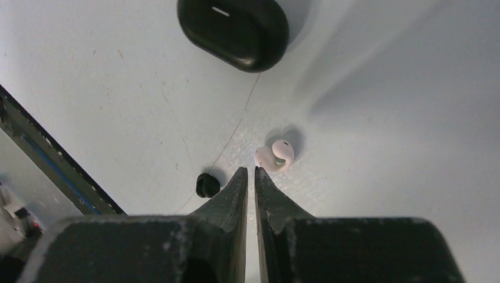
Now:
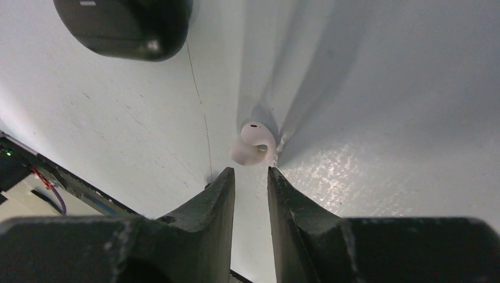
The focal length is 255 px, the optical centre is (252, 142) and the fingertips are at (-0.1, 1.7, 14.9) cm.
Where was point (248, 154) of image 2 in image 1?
[268, 162]
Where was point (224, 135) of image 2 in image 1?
[250, 140]
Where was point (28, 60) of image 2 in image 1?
out of view
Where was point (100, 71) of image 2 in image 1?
[155, 41]
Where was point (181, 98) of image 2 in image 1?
[227, 98]
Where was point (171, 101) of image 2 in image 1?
[216, 97]
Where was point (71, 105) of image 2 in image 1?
[92, 53]
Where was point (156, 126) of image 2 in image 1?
[183, 109]
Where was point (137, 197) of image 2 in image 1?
[100, 160]
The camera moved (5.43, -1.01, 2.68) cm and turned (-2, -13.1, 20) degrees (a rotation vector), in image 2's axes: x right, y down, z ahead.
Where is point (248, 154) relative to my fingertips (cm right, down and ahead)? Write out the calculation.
Same point in image 1: (268, 162)
Lens distortion: small
Without the rotation = (268, 162) rotated by (2, 13.1, -20) degrees = (332, 137)
Parallax in x = 332 - 248 = 84 px
Pixels from centre = 332 - 252 = 80 px
Depth = (focal length · move right - pixels from centre · move ahead) / parallax = (255 · 5.43 - 80 · 2.68) / 84 = (1384.65 - 214.4) / 84 = 1170.25 / 84 = 13.9 cm
Right of the camera = (x - centre x) · depth / focal length = (248 - 252) · 13.9 / 255 = -0.2 cm
Down from the camera = (y - centre y) · depth / focal length = (154 - 142) · 13.9 / 255 = 0.7 cm
From the fingertips = (right, down, depth) - fingertips = (-0.2, 0.7, 13.9) - (-0.1, 1.7, 14.9) = (-0.1, -1.0, -1.0) cm
Is that point where the fingertips would close? maybe
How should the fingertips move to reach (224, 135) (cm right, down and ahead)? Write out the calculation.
Same point in image 1: (250, 140)
Lens distortion: small
Without the rotation = (250, 140) rotated by (2, 13.1, -20) degrees = (306, 122)
Parallax in x = 306 - 224 = 82 px
Pixels from centre = 306 - 252 = 54 px
Depth = (focal length · move right - pixels from centre · move ahead) / parallax = (255 · 5.43 - 54 · 2.68) / 82 = (1384.65 - 144.72) / 82 = 1239.93 / 82 = 15.1 cm
Right of the camera = (x - centre x) · depth / focal length = (224 - 252) · 15.1 / 255 = -1.7 cm
Down from the camera = (y - centre y) · depth / focal length = (135 - 142) · 15.1 / 255 = -0.4 cm
From the fingertips = (right, down, depth) - fingertips = (-1.7, -0.4, 15.1) - (-0.1, 1.7, 14.9) = (-1.6, -2.1, 0.2) cm
Is that point where the fingertips would close? no
